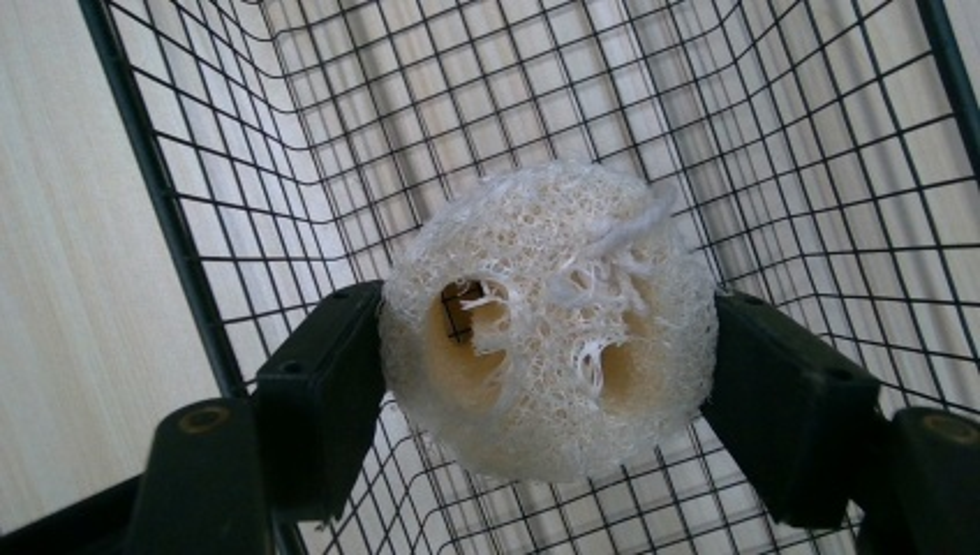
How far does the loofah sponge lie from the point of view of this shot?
0.081 m
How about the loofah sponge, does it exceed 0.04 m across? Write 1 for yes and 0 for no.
1
